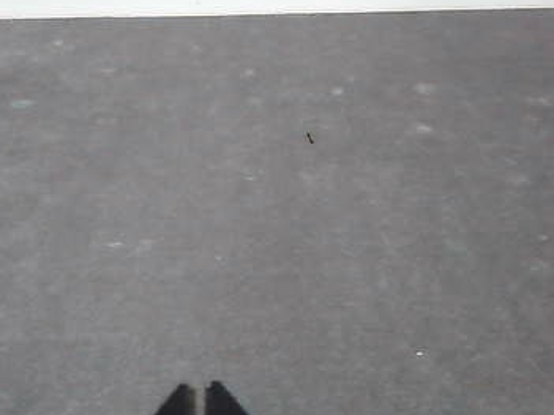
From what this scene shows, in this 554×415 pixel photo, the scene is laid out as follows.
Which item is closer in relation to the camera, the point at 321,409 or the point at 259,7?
the point at 321,409

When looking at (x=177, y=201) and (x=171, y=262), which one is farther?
(x=177, y=201)

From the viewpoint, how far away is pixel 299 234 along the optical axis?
1.241ft

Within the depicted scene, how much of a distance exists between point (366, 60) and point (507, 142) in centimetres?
16.5

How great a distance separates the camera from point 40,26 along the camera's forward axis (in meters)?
0.676

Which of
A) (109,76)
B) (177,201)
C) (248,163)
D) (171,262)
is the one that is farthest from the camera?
(109,76)

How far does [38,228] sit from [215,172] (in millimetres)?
112

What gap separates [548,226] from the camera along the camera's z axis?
1.286ft

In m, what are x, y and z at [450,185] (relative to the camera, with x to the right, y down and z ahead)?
(0.099, -0.012, 0.426)

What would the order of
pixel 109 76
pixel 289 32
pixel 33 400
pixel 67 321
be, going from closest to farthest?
pixel 33 400, pixel 67 321, pixel 109 76, pixel 289 32

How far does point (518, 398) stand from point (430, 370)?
3.3 centimetres

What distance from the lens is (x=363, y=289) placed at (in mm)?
340

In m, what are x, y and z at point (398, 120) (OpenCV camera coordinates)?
(0.082, -0.059, 0.503)

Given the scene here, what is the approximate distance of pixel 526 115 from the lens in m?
0.512

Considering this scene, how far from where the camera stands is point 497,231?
0.386m

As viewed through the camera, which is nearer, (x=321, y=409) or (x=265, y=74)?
(x=321, y=409)

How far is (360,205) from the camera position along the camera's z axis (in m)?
0.404

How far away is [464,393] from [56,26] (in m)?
0.542

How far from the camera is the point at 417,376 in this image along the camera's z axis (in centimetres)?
29.2

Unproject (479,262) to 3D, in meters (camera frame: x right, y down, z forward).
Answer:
(0.098, 0.027, 0.361)

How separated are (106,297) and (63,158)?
0.487 feet

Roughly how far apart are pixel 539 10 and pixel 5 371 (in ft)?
2.031

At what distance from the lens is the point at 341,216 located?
0.394 meters
